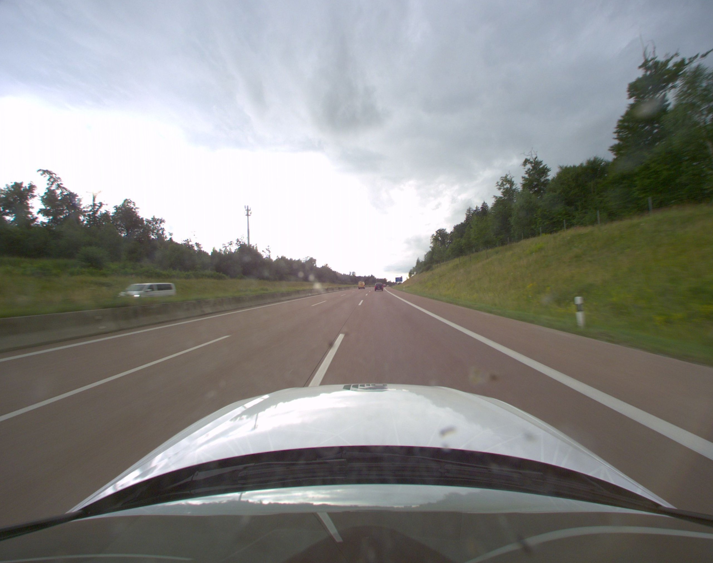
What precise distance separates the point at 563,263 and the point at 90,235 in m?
99.9

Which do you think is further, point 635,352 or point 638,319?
point 638,319

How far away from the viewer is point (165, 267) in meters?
70.6

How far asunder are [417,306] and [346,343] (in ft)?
36.6

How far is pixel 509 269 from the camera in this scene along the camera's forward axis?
25.3 meters

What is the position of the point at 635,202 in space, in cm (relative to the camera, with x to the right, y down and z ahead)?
(2730, -764, 2591)

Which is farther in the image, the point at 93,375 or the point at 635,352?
the point at 635,352

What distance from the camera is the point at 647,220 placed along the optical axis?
18022 mm

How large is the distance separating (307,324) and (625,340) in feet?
31.0

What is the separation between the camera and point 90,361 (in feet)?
19.1

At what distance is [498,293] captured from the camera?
67.6 feet

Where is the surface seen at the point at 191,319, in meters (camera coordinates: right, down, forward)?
(-7.77, 1.78, 12.95)

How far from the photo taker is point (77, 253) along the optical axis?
57201mm

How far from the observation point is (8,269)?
32.9m

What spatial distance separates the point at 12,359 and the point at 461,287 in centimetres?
3155

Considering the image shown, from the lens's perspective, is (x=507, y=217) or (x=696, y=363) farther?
(x=507, y=217)

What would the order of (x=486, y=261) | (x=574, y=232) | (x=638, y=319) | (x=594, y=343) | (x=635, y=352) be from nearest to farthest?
(x=635, y=352) < (x=594, y=343) < (x=638, y=319) < (x=574, y=232) < (x=486, y=261)

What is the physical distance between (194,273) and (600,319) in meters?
72.4

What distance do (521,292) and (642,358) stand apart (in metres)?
14.0

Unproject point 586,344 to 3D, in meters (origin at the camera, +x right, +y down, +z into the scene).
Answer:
(5.47, 1.49, 6.33)

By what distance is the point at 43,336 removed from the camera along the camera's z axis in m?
7.64

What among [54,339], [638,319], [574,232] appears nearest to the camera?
[54,339]

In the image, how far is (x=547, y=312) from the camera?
1242 centimetres
